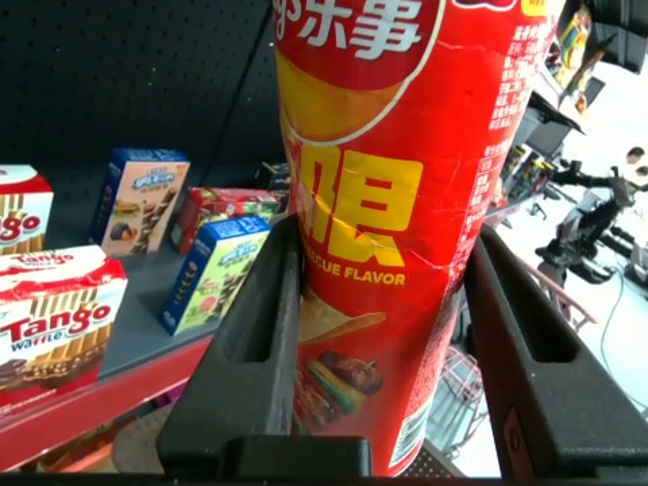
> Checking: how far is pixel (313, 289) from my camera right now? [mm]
110 mm
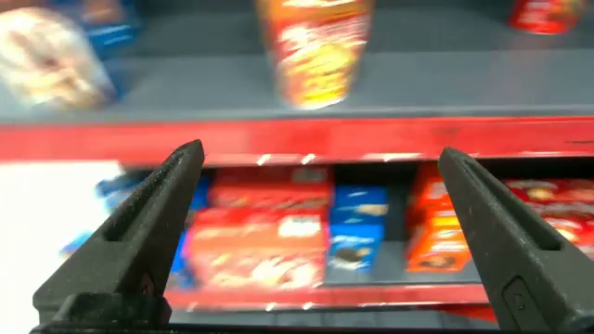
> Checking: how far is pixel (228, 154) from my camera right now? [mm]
328 mm
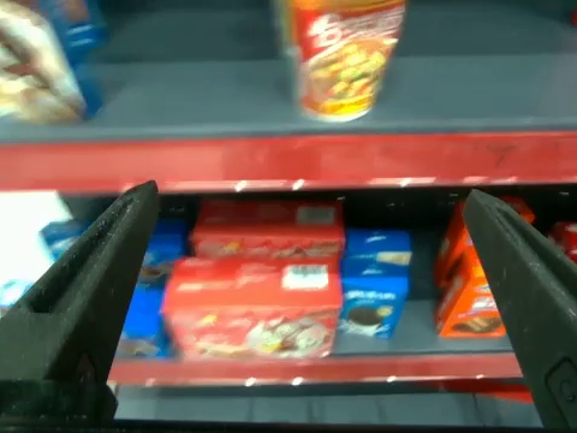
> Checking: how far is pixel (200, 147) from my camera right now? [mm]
329 mm
